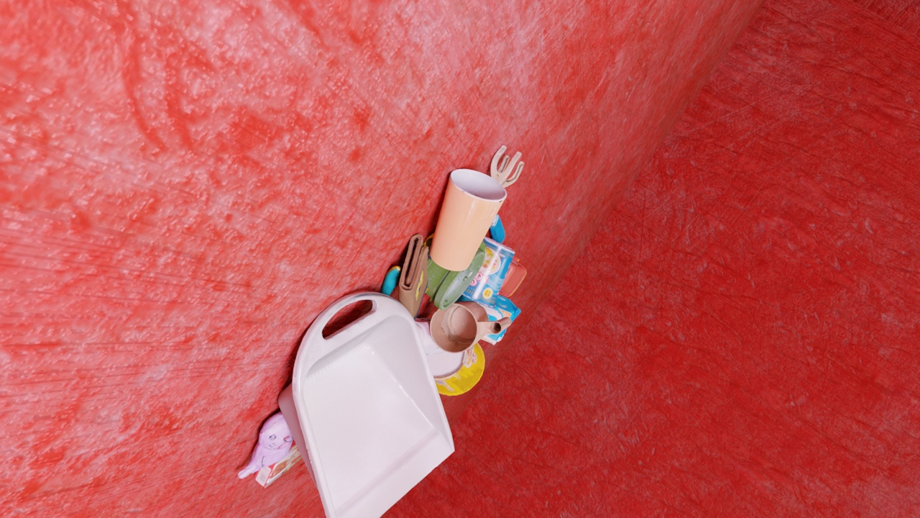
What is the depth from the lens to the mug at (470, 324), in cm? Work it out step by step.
Edge pixels: (442, 349), (507, 317)
True size across the line of sight ≈ 12.6 cm
Size in the image = √((507 − 442)² + (349 − 317)²) = 72 px
Focal length ≈ 660 px
Depth = focal length × true size ÷ size in the image = 660 × 12.6 ÷ 72 = 115.5 cm
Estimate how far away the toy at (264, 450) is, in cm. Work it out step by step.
Edge pixels: (278, 412), (244, 477)
True size across the line of sight ≈ 9.6 cm
Size in the image = √((278 − 244)² + (477 − 412)²) = 73 px
Depth = focal length × true size ÷ size in the image = 660 × 9.6 ÷ 73 = 86.8 cm
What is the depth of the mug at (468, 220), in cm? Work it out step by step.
Edge pixels: (480, 172), (453, 271)
True size across the line of sight ≈ 13.7 cm
Size in the image = √((480 − 453)² + (271 − 172)²) = 103 px
Depth = focal length × true size ÷ size in the image = 660 × 13.7 ÷ 103 = 87.8 cm
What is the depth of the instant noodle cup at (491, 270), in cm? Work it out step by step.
Edge pixels: (500, 243), (478, 301)
True size across the line of sight ≈ 11.4 cm
Size in the image = √((500 − 478)² + (301 − 243)²) = 62 px
Depth = focal length × true size ÷ size in the image = 660 × 11.4 ÷ 62 = 121.4 cm
